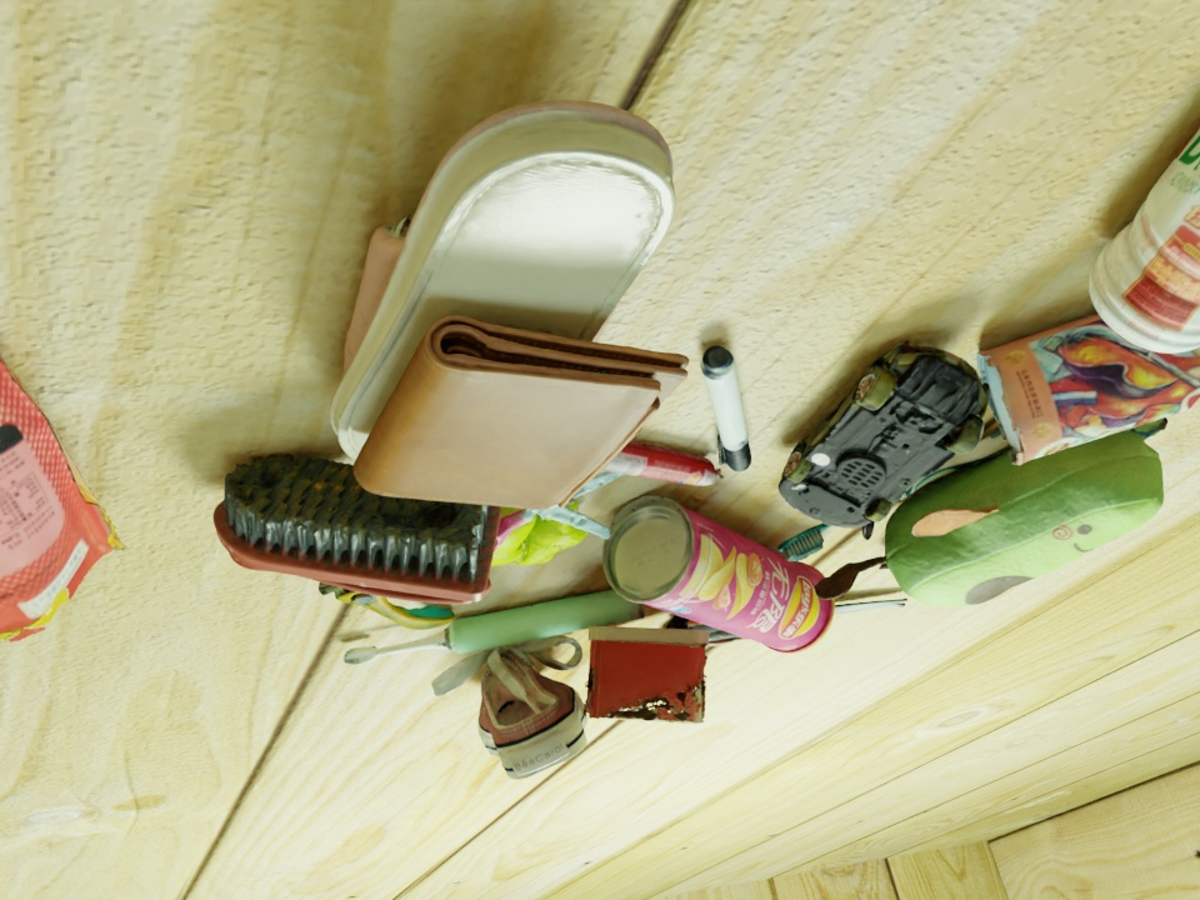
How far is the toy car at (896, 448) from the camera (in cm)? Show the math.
Edges: (793, 508), (972, 366)
Real size parallel to the image plane ≈ 13.4 cm
Size in the image = sqrt((972 - 793)^2 + (508 - 366)^2) = 228 px
Focal length ≈ 1150 px
Distance = focal length * real size / size in the image = 1150 * 13.4 / 228 = 67.6 cm
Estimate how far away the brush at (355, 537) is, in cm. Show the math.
Edges: (219, 506), (491, 564)
Real size parallel to the image plane ≈ 14.6 cm
Size in the image = sqrt((491 - 219)^2 + (564 - 506)^2) = 278 px
Distance = focal length * real size / size in the image = 1150 * 14.6 / 278 = 60.4 cm
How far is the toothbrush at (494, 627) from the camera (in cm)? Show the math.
Edges: (344, 661), (638, 604)
Real size parallel to the image plane ≈ 22.2 cm
Size in the image = sqrt((638 - 344)^2 + (661 - 604)^2) = 299 px
Distance = focal length * real size / size in the image = 1150 * 22.2 / 299 = 85.4 cm
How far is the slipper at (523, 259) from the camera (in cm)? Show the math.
Edges: (594, 102), (349, 457)
Real size parallel to the image plane ≈ 17.9 cm
Size in the image = sqrt((594 - 349)^2 + (457 - 102)^2) = 431 px
Distance = focal length * real size / size in the image = 1150 * 17.9 / 431 = 47.8 cm
